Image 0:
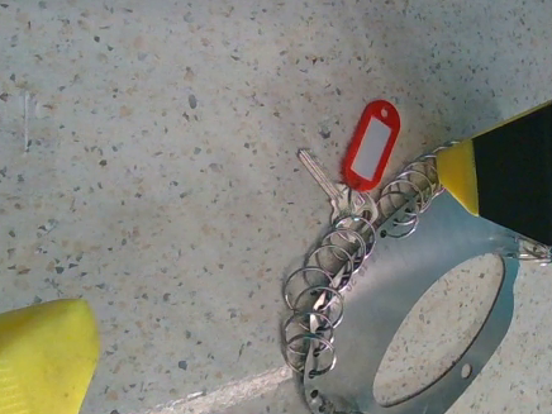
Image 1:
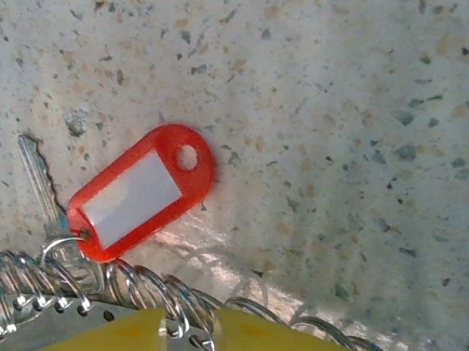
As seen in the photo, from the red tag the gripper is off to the right.
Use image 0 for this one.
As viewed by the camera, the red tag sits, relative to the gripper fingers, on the right.
